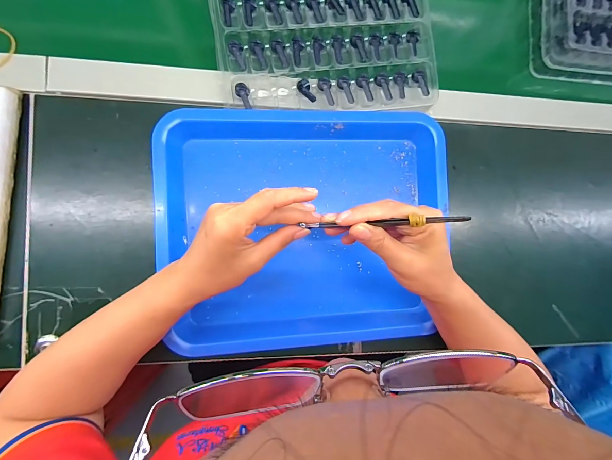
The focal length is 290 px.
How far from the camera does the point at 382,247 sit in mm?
243

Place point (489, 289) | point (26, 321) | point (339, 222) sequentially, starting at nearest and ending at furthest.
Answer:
point (339, 222) → point (26, 321) → point (489, 289)

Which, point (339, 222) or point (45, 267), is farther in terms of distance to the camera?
point (45, 267)

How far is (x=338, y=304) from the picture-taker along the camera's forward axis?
14.06 inches

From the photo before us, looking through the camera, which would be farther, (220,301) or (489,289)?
(489,289)

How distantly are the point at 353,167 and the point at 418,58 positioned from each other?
14.8 centimetres

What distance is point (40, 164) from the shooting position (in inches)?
12.58

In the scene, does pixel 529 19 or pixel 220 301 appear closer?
pixel 220 301

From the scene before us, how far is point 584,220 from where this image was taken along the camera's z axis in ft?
1.34

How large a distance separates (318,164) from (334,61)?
0.12 m

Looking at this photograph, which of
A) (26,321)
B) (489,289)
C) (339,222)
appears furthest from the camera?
(489,289)

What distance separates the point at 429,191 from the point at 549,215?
190mm

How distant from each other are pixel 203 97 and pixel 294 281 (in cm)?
24.8

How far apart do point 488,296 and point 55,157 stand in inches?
21.76

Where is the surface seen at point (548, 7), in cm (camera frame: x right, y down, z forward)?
(32.1, -29.4, 38.4)

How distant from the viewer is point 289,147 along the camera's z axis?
0.35m

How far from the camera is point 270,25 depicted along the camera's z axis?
1.088ft

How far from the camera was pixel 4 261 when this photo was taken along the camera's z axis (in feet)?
1.02

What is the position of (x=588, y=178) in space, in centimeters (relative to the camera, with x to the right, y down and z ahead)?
(40.3, -7.3, 41.3)

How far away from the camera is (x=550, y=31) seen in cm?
38.3

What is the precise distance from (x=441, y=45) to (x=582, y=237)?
0.67 m

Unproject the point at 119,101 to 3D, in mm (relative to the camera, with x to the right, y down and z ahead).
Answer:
(-213, -147, 332)

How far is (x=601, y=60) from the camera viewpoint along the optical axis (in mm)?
388
